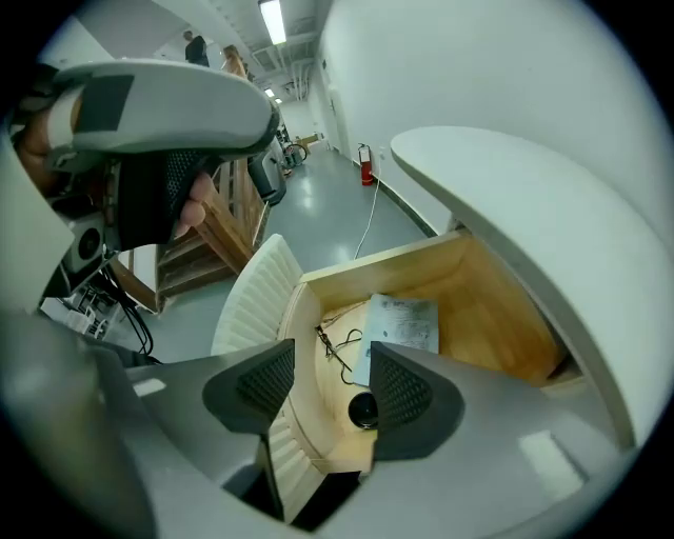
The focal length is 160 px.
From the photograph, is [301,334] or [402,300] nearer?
[301,334]

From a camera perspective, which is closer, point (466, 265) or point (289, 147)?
point (466, 265)

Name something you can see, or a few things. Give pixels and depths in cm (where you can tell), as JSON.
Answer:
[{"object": "wooden drawer", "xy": [484, 305]}, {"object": "printed plastic packet", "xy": [399, 326], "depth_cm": 22.9}]

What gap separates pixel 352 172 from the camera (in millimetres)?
2074

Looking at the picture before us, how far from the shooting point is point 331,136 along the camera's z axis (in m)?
2.95

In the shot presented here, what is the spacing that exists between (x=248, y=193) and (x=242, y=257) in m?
0.73

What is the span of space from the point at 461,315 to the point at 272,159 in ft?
7.62

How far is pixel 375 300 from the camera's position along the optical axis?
0.866 feet

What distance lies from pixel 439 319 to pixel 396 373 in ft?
0.67

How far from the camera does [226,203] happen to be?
3.049 feet

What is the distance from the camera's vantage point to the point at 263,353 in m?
0.07

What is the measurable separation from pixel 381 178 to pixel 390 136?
0.48 metres

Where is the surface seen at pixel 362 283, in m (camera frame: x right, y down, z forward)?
(0.041, 0.027, 0.238)

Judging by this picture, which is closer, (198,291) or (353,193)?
(198,291)

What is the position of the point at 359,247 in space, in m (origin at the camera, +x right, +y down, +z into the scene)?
(0.171, -0.127, 1.117)

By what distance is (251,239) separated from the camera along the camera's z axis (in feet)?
3.98

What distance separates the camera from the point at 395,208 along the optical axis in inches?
50.77

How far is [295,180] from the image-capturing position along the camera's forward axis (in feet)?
7.79
